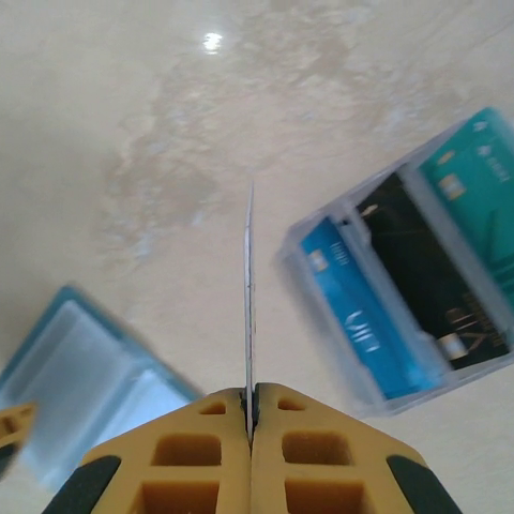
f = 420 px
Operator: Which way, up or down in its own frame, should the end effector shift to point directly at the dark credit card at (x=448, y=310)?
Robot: To aim directly at the dark credit card at (x=448, y=310), the end effector must shift, in its own frame, down.
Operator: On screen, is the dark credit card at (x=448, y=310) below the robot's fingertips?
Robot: No.
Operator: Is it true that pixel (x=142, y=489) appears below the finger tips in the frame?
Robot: Yes.
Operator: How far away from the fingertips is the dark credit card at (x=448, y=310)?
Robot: About 0.126 m from the dark credit card at (x=448, y=310).
